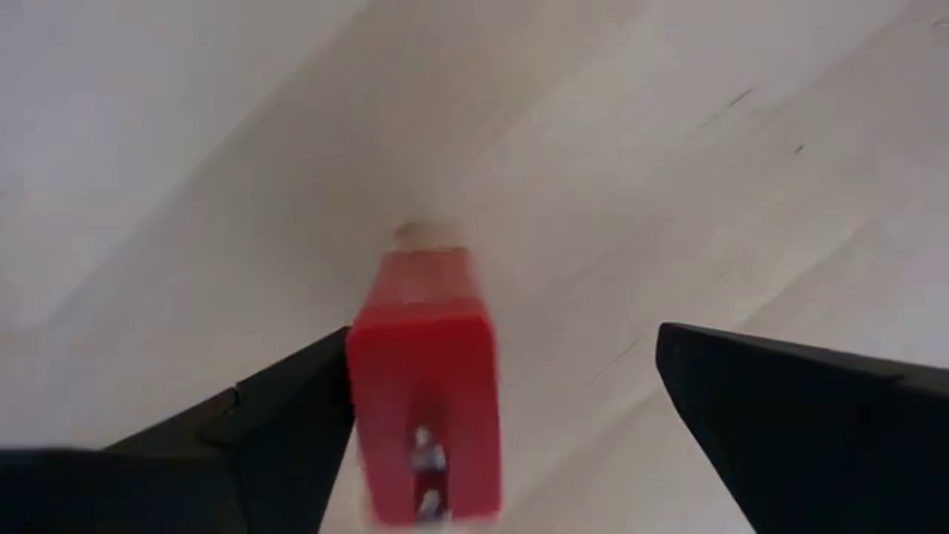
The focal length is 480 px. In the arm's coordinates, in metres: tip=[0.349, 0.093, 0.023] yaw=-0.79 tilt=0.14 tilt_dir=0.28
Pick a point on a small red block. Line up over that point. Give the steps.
Small red block: at (423, 387)
Going straight down, the gripper lands at: (499, 295)
Error right in the picture ≈ -0.021 m
Error up in the picture ≈ 0.003 m
Picture right, in the arm's axes = (cos(yaw), sin(yaw)) = (cos(-0.79), sin(-0.79)) = (0.704, -0.710)
Picture up, in the arm's axes = (-sin(yaw), cos(yaw)) = (0.710, 0.704)
Move = error right × picture right + error up × picture up = -0.021 × (0.704, -0.710) + 0.003 × (0.710, 0.704) = (-0.013, 0.017) m
Goal = tip + move = (0.349, 0.093) + (-0.013, 0.017) = (0.336, 0.110) m
Length of the move = √((-0.013)² + 0.017²) = 0.021 m
Already lined up (within 0.02 m)? 0.021 ≥ 0.02, so no
